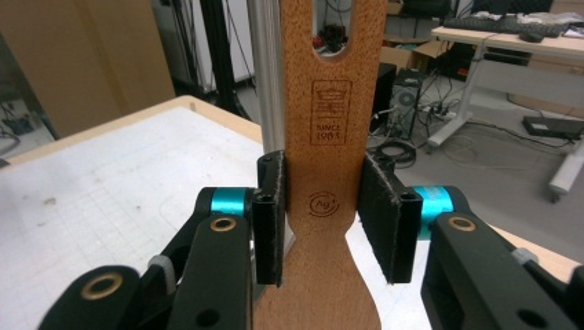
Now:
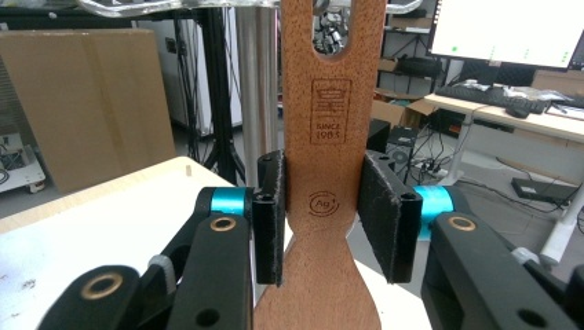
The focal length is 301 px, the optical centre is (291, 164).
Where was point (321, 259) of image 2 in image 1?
moved
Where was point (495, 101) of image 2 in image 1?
[508, 28]
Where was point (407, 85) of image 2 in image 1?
[413, 29]
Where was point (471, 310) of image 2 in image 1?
on the gripper
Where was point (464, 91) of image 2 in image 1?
[475, 21]
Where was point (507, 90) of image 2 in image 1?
[521, 17]
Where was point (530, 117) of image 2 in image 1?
[546, 41]
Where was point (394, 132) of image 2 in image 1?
[401, 74]
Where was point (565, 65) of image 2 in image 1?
out of view
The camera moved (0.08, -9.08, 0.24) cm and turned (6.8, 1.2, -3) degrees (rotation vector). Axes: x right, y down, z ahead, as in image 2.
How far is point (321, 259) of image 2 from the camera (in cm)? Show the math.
Match in image 1: it moved, so can't triangulate
Depth ≈ 10.7 cm
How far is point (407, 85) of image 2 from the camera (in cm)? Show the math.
Match in image 1: (413, 29)
Lens distortion: small
With the camera's turn undone = (413, 29) rotated by (-6.8, -1.2, 3) degrees = (406, 77)
Disparity in y = 77 - 85 = -8 px, too small to triangulate
Depth ≈ 292.9 cm
